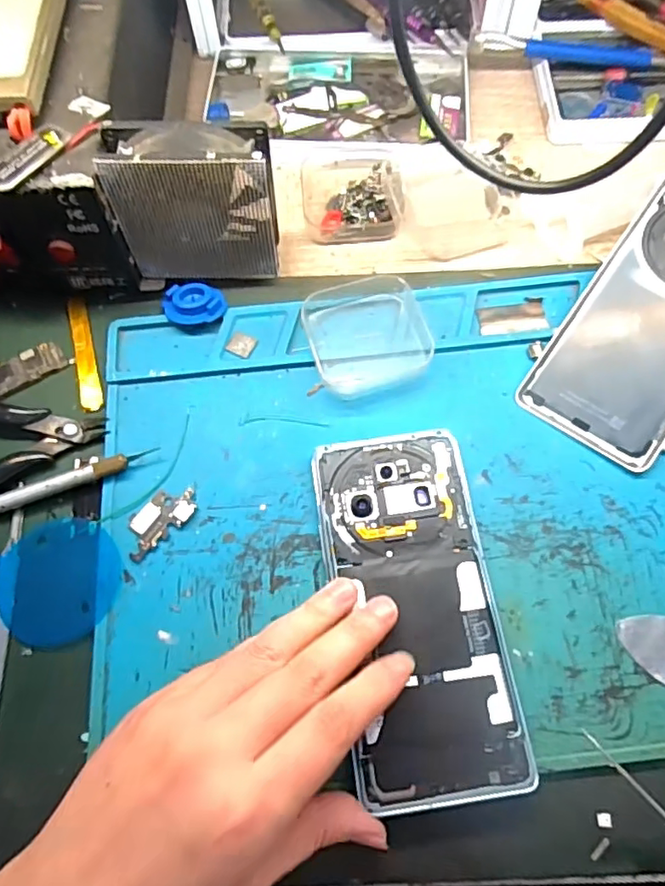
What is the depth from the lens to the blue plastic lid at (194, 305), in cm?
33.3
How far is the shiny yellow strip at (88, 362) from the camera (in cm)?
32.8
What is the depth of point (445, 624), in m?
0.265
